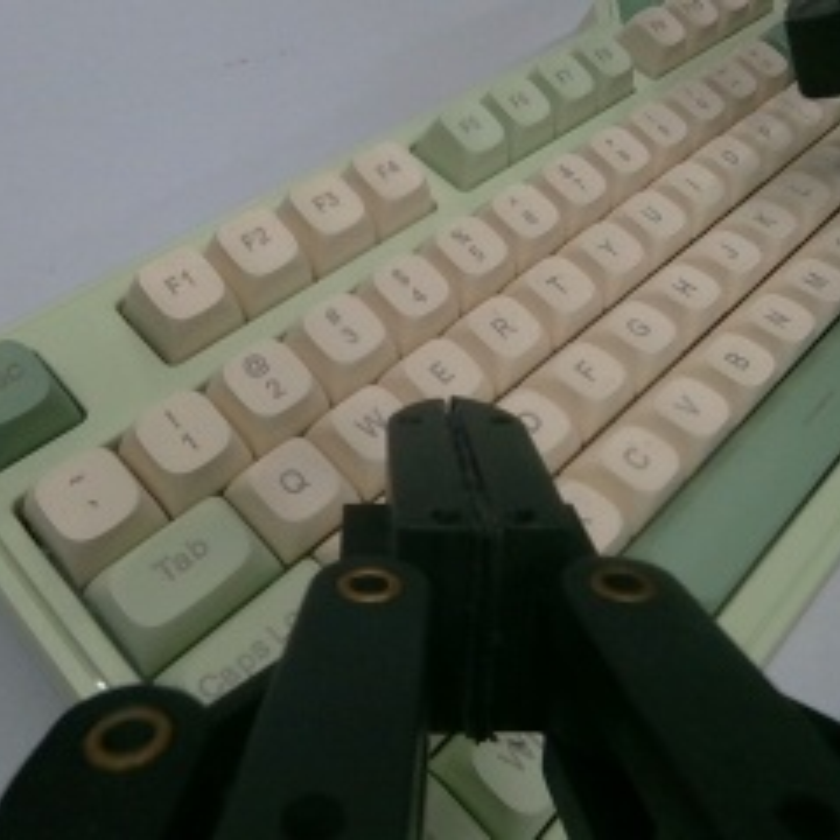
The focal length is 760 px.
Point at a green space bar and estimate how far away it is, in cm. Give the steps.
Pixel: (715, 526)
Edge pixels: (761, 403), (827, 465)
Apparent size = sqrt((827 - 761)**2 + (465 - 403)**2) = 91 px
Actual size ~ 1.7 cm
Distance = focal length * actual size / apparent size = 760 * 1.7 / 91 = 14.2 cm
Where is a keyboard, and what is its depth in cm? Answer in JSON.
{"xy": [691, 260], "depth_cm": 17.8}
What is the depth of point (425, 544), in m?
0.072
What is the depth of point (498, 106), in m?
0.191
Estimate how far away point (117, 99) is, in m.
0.243
